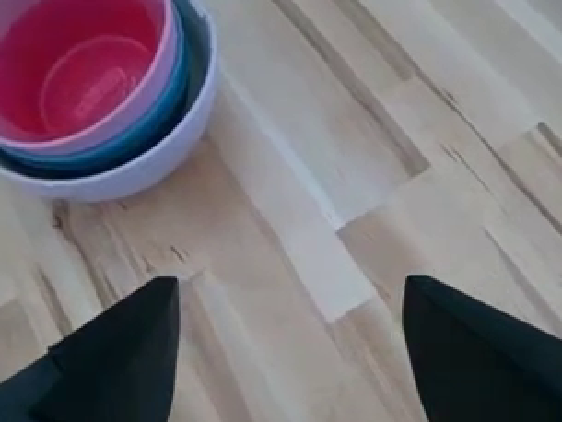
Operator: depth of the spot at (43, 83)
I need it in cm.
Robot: 43.0
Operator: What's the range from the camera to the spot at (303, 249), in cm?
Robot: 42.6
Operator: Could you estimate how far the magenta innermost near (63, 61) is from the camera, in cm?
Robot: 43.4
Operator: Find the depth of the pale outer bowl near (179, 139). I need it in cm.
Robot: 37.0
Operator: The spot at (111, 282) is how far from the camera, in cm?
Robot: 42.6
